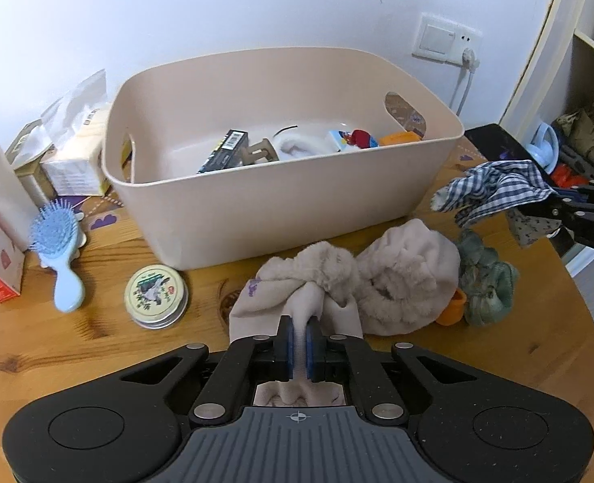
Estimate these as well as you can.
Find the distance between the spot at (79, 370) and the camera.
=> Somewhere near 0.189 m.
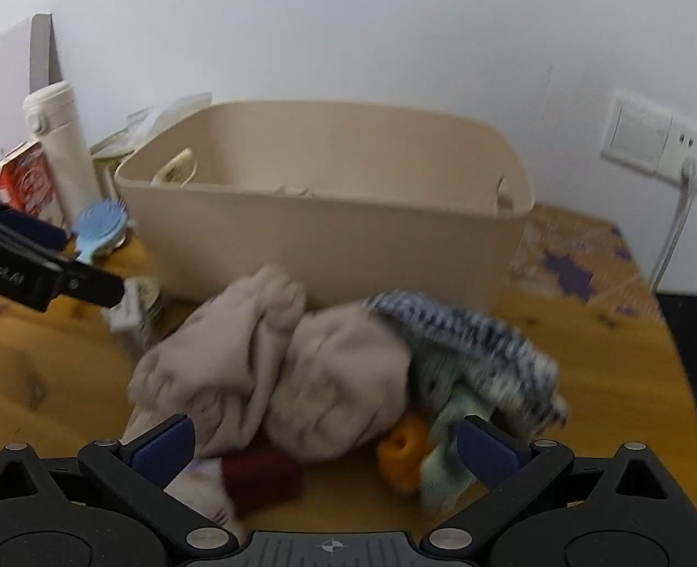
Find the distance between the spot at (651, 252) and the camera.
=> Somewhere near 0.486 m.
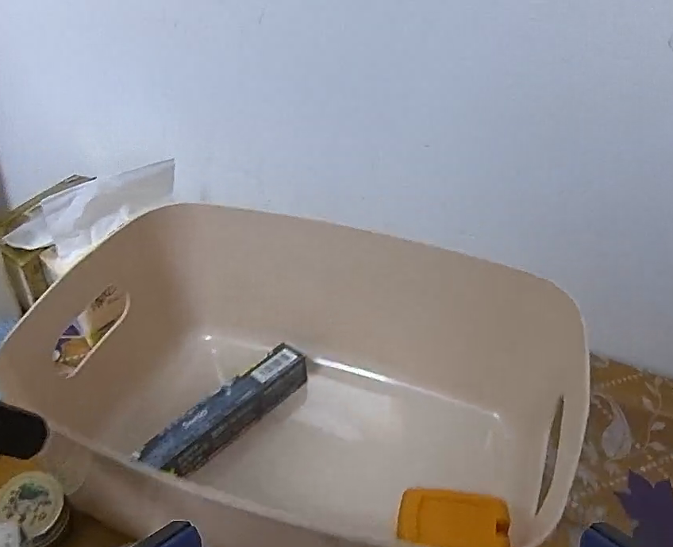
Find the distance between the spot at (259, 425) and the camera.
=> Somewhere near 0.391 m.
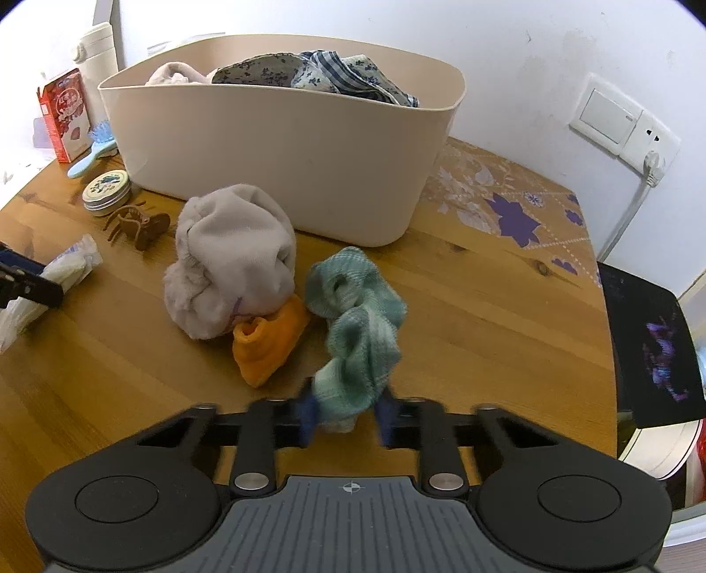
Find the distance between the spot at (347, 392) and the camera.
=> Somewhere near 0.113 m.
